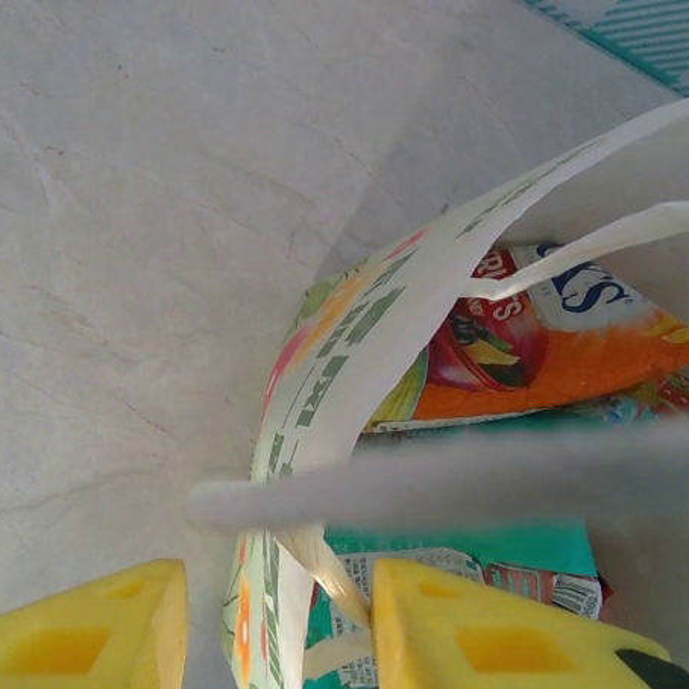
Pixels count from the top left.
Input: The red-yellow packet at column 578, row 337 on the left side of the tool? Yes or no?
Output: no
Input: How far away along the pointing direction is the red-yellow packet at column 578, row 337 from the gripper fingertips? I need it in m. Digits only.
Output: 0.119
